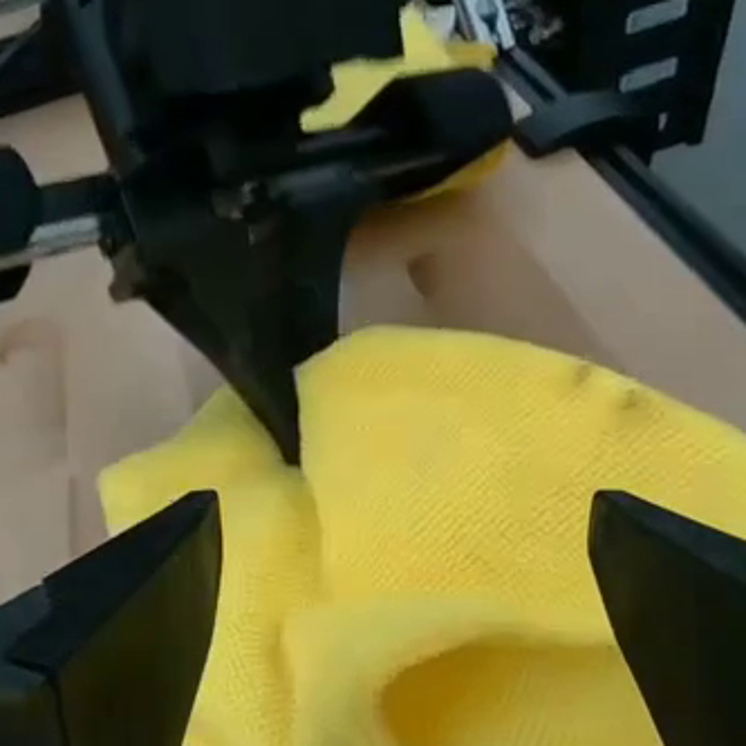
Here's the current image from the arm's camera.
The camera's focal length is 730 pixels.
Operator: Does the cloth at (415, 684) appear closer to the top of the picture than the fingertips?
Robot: No
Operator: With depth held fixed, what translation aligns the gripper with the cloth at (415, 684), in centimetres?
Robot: 0.8 centimeters right and 6.6 centimeters down
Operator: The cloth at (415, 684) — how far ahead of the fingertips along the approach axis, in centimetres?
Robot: About 4.5 centimeters
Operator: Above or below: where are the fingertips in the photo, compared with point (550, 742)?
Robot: Above
